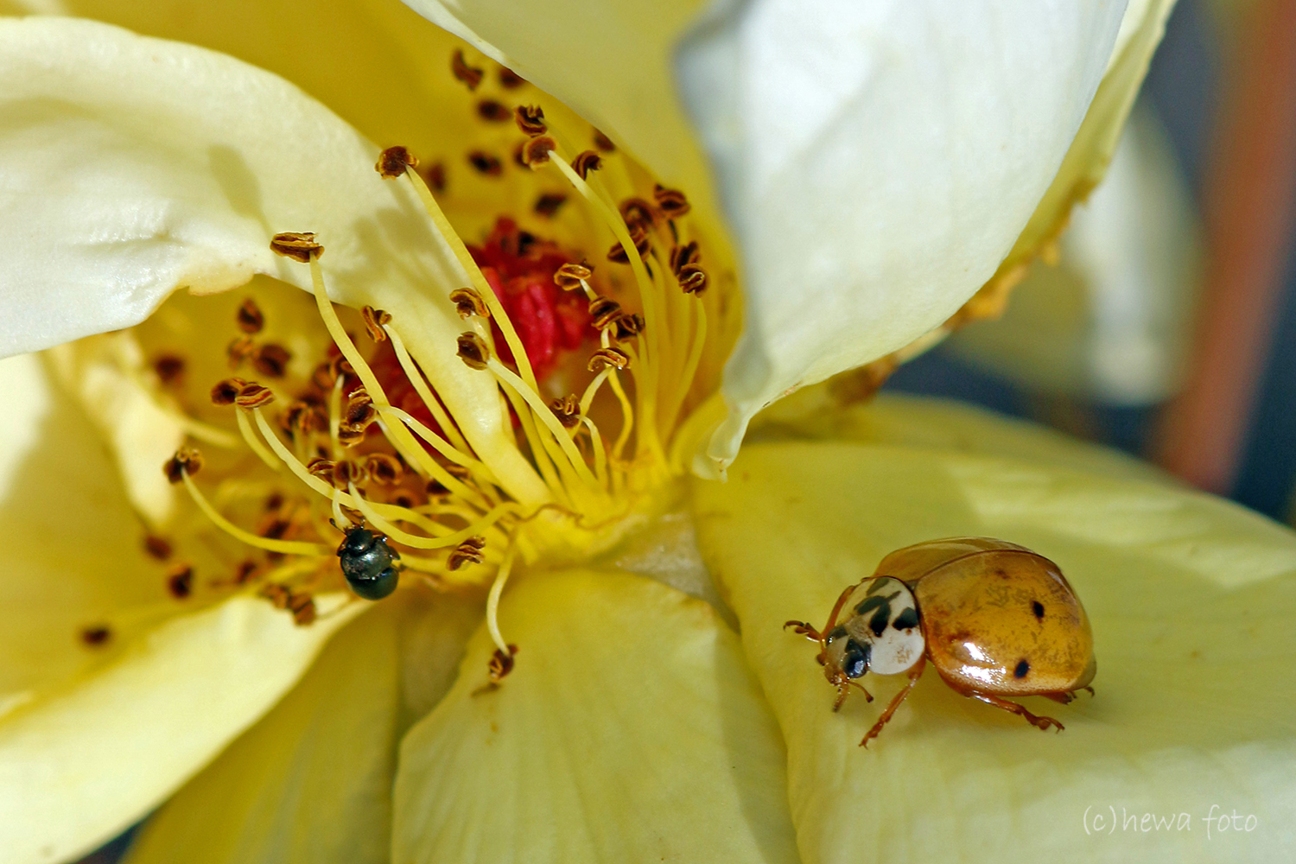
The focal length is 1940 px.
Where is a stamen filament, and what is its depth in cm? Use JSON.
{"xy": [473, 275], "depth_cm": 5.4}
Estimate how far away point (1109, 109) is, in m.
0.057
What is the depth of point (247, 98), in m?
0.053
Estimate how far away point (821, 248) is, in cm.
4.5
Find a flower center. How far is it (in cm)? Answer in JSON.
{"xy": [539, 367], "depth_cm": 5.9}
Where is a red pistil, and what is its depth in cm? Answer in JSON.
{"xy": [533, 295], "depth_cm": 5.9}
